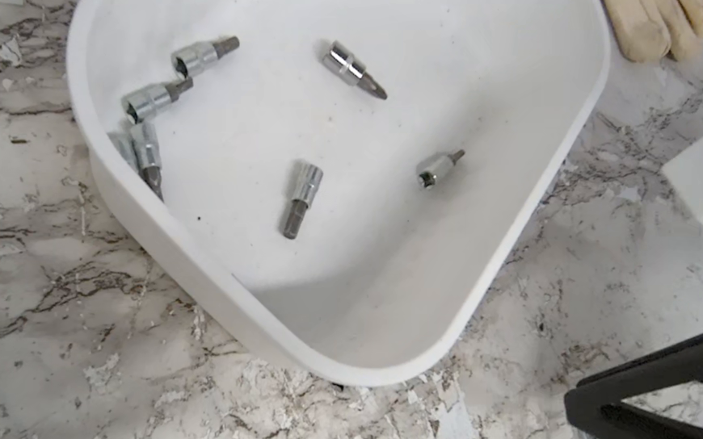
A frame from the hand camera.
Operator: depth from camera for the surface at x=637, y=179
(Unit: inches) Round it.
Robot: about 16 in
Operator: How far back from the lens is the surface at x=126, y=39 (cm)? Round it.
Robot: about 21 cm
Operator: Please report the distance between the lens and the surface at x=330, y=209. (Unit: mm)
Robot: about 265 mm
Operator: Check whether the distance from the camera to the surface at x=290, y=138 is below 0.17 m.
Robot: no
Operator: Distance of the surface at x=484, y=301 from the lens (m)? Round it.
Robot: about 0.30 m
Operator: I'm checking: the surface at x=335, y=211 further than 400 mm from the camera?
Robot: no
